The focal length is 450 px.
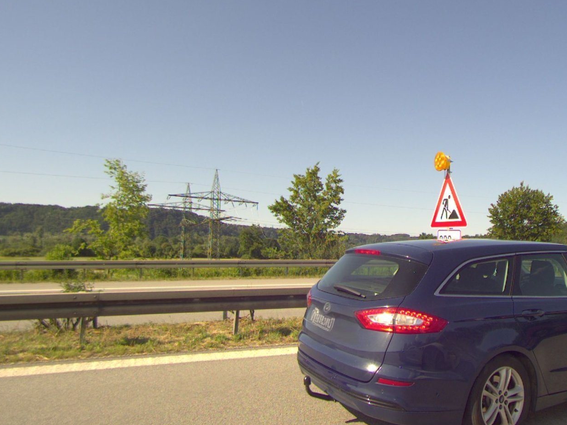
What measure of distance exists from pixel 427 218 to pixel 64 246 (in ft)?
57.6

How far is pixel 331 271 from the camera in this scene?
13.4 ft

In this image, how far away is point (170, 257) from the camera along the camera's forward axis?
1904cm

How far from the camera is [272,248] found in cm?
2877

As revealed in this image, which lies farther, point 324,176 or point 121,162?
point 324,176

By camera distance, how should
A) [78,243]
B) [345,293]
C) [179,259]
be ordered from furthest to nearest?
[78,243] → [179,259] → [345,293]

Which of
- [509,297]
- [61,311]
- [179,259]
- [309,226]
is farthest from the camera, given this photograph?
[309,226]

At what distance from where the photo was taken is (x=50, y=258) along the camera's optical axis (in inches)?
710

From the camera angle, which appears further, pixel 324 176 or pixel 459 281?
pixel 324 176

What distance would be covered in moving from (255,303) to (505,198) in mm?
35546

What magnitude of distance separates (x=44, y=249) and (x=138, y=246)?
15.4 feet

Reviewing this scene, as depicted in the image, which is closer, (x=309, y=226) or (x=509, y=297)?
(x=509, y=297)

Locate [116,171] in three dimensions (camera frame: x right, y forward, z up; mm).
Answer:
(-8113, 23705, 1905)

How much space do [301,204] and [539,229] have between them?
70.8 ft

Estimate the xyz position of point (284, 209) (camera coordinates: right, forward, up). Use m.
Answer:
(0.15, 27.38, 0.16)

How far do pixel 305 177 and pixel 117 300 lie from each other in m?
21.8

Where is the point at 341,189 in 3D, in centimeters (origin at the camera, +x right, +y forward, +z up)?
(366, 2816, 141)

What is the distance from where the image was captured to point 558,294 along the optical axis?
3449mm

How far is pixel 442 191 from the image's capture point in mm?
8523

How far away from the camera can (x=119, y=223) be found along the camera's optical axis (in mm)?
22426

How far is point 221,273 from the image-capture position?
63.8 ft

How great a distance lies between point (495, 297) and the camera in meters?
3.22

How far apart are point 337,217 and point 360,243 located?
23302mm
